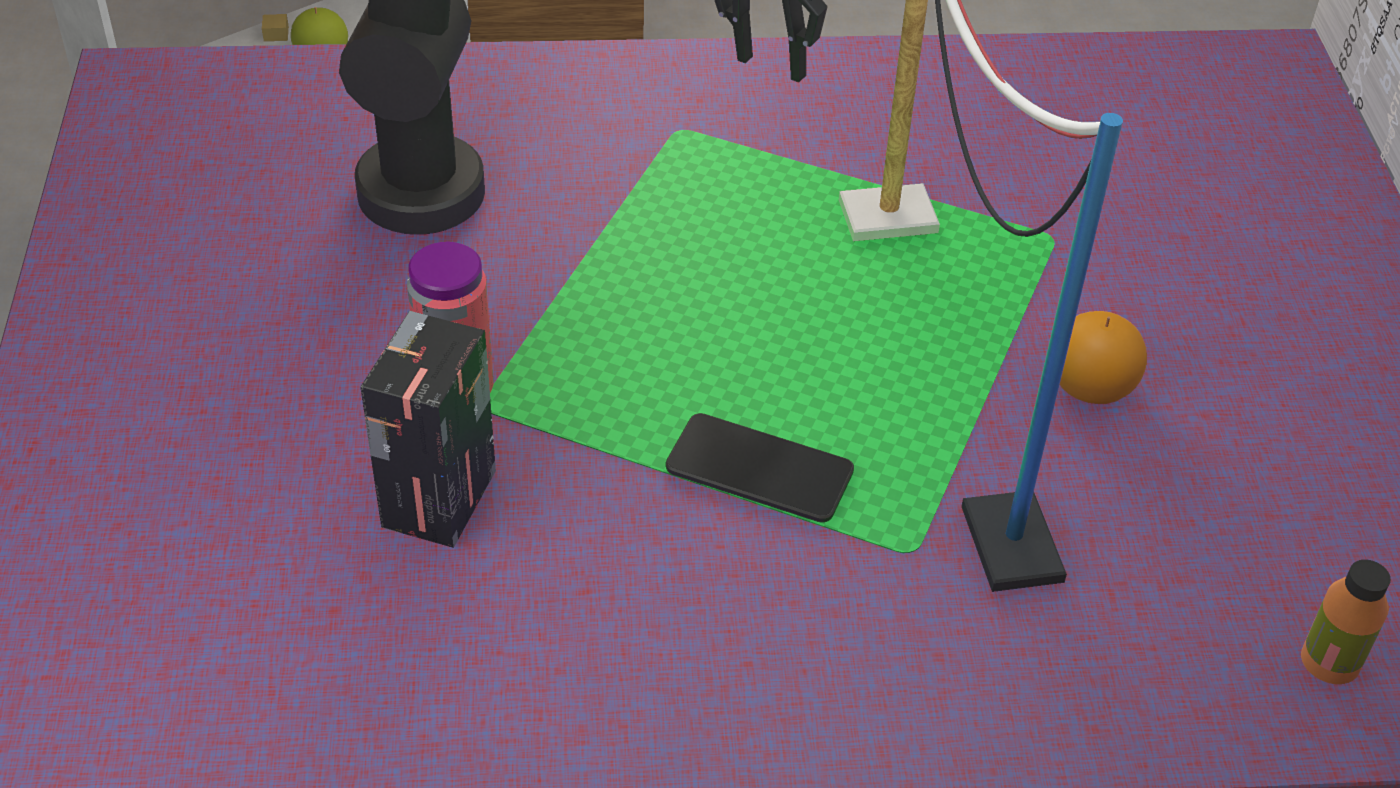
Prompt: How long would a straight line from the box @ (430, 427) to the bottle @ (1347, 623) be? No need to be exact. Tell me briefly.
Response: The Euclidean distance from the box @ (430, 427) to the bottle @ (1347, 623) measures 0.7 metres.

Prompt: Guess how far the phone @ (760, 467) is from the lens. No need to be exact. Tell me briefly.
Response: The camera sees the phone @ (760, 467) at a depth of 1.6 metres.

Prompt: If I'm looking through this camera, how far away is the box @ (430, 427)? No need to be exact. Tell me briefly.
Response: The box @ (430, 427) appears at a camera distance of 1.4 metres.

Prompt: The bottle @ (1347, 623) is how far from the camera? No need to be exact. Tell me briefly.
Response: The bottle @ (1347, 623) is at a depth of 1.4 metres.

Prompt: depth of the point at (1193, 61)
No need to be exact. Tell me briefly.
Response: Seen from the camera, the point at (1193, 61) lies at a depth of 2.0 metres.

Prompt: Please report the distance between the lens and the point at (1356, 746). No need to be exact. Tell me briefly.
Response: Measured from the camera, the point at (1356, 746) is 1.4 metres away.

